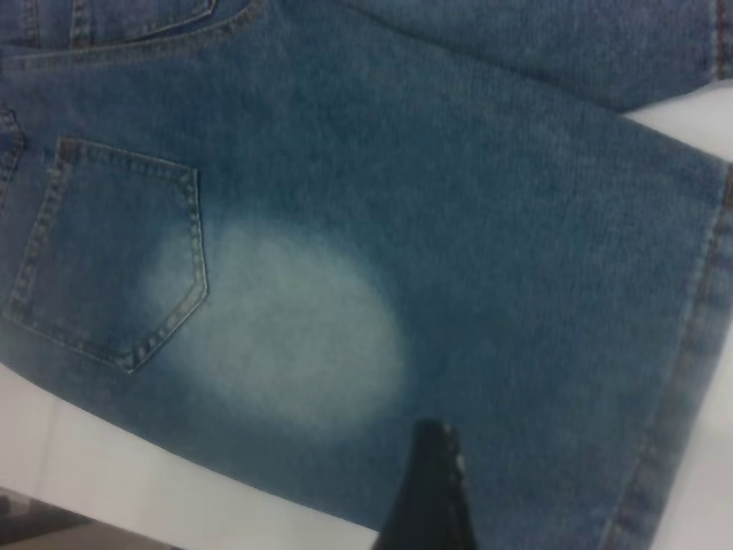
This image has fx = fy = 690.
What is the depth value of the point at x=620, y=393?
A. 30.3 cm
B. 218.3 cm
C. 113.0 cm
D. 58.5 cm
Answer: A
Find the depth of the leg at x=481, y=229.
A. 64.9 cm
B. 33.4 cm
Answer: B
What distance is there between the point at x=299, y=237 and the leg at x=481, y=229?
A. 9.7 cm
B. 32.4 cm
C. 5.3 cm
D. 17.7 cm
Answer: A
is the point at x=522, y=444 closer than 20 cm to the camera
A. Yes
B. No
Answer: B
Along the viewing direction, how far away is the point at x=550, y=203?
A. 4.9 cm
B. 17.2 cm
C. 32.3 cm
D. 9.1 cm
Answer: C
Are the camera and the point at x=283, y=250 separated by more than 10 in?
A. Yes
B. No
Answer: A
